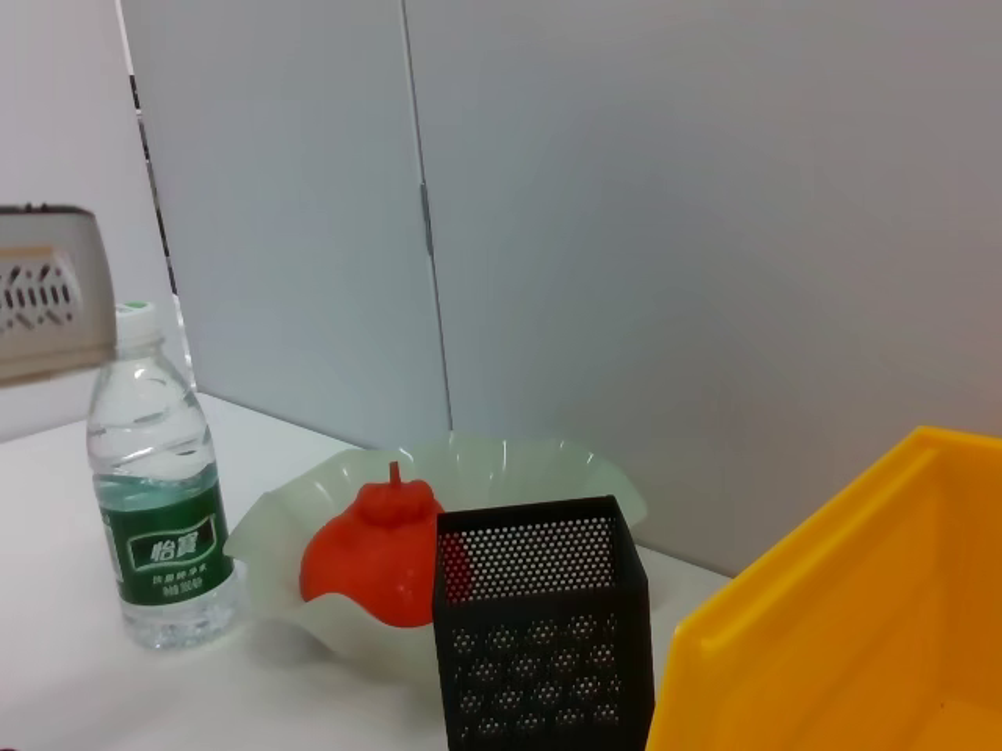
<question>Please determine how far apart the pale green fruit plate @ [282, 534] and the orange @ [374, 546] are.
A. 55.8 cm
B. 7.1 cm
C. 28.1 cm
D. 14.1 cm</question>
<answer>B</answer>
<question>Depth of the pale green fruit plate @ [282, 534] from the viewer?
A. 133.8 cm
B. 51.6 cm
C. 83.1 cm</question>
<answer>B</answer>
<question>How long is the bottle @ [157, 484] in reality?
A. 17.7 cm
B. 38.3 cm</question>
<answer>A</answer>
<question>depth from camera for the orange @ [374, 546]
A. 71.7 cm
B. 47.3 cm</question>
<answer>B</answer>
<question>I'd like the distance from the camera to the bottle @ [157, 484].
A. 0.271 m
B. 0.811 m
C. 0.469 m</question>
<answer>C</answer>
